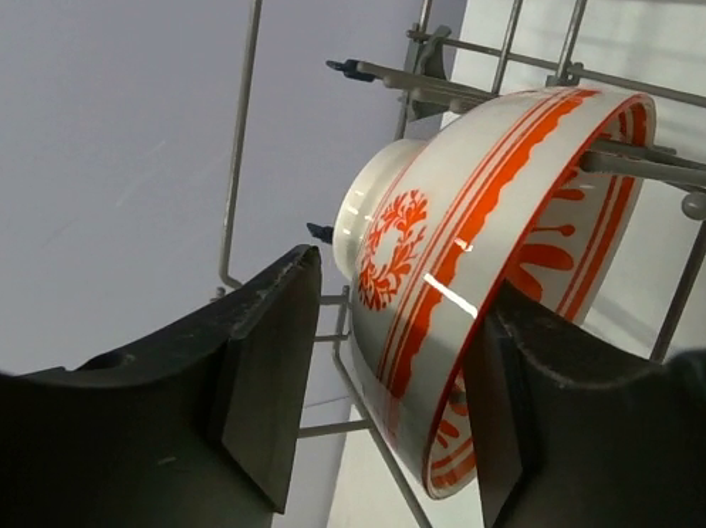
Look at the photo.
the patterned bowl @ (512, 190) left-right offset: right: 0.03 m
